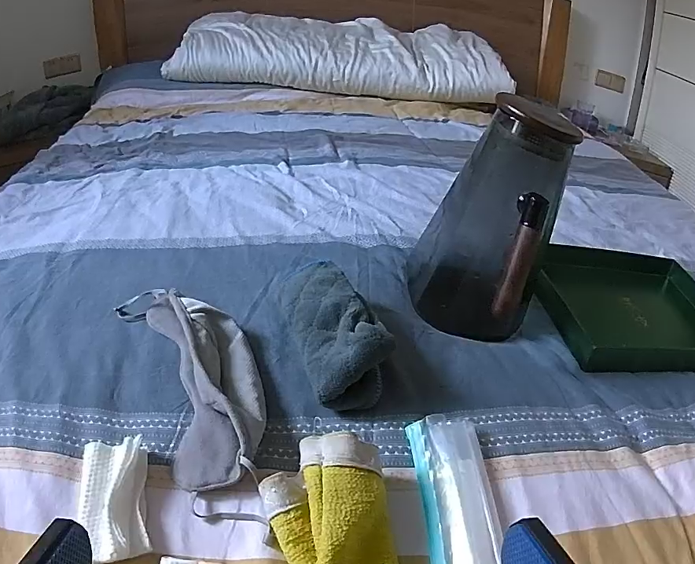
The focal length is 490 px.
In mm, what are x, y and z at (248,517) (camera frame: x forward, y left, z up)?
(297, 66, -158)

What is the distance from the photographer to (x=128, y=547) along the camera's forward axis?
10.07 inches

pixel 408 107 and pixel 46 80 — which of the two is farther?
pixel 46 80

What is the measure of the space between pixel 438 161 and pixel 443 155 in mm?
52

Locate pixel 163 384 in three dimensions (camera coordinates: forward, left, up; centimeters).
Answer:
(39.6, 15.9, -8.6)

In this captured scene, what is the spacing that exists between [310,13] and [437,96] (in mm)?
627

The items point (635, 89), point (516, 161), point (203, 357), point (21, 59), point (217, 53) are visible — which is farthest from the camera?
point (635, 89)

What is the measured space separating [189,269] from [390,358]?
0.264 metres

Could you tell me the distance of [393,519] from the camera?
1.014 feet

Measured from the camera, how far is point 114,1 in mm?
1480

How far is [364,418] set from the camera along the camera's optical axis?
383mm

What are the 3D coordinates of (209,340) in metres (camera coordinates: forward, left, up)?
(0.402, 0.117, -0.048)

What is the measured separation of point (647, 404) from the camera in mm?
427

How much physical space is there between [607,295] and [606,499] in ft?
1.117

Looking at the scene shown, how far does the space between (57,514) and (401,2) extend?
1.886 m

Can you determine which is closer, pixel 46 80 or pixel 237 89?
pixel 237 89

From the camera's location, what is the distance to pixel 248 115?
1.231 m

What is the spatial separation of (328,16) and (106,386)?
1.670 m

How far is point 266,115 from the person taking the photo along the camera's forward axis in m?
1.224

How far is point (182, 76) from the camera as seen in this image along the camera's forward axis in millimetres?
1348

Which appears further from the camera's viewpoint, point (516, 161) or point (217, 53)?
point (217, 53)

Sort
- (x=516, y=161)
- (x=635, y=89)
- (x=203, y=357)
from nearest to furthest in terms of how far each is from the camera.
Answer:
(x=203, y=357)
(x=516, y=161)
(x=635, y=89)

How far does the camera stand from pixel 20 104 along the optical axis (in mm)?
1497
